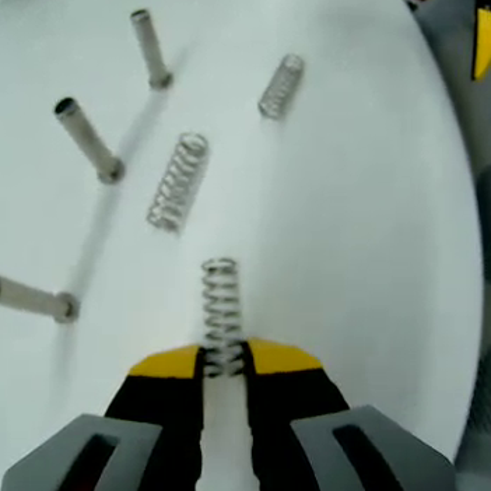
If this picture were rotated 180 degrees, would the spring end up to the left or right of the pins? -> Left
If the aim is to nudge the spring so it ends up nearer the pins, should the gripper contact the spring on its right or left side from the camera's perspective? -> Right
